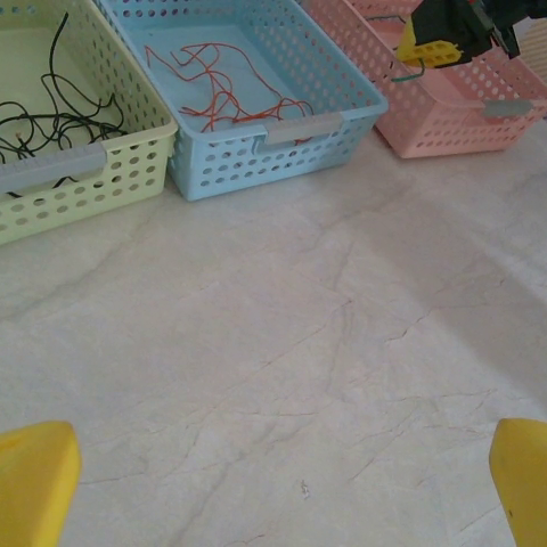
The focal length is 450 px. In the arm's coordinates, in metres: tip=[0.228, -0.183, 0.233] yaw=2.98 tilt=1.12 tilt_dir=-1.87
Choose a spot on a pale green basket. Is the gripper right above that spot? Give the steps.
Pale green basket: pixel (38, 176)
Going straight down, the gripper lands: below the picture
Offset right in the picture ≈ -0.125 m
Offset up in the picture ≈ 0.195 m
Picture right, in the arm's axes = (cos(yaw), sin(yaw)) = (cos(2.98), sin(2.98)) = (-0.987, 0.161)
Picture up, in the arm's axes = (-sin(yaw), cos(yaw)) = (-0.161, -0.987)
Move = offset right * picture right + offset up * picture up = -0.125 * (-0.987, 0.161) + 0.195 * (-0.161, -0.987) = (0.092, -0.213) m
New position = tip + move = (0.228, -0.183) + (0.092, -0.213) = (0.320, -0.396) m
Length of the move = sqrt(0.092^2 + (-0.213)^2) = 0.232 m
Lined up (within 0.02 m)? 0.232 >= 0.02, so no
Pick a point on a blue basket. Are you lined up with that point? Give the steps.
Blue basket: pixel (299, 128)
Going straight down, the gripper lands: below the picture
Offset right in the picture ≈ 0.050 m
Offset up in the picture ≈ 0.292 m
Picture right, in the arm's axes = (cos(yaw), sin(yaw)) = (cos(2.98), sin(2.98)) = (-0.987, 0.161)
Picture up, in the arm's axes = (-sin(yaw), cos(yaw)) = (-0.161, -0.987)
Move = offset right * picture right + offset up * picture up = 0.050 * (-0.987, 0.161) + 0.292 * (-0.161, -0.987) = (-0.096, -0.280) m
New position = tip + move = (0.228, -0.183) + (-0.096, -0.280) = (0.132, -0.463) m
Length of the move = sqrt((-0.096)^2 + (-0.280)^2) = 0.296 m
Lined up (within 0.02 m)? 0.296 >= 0.02, so no
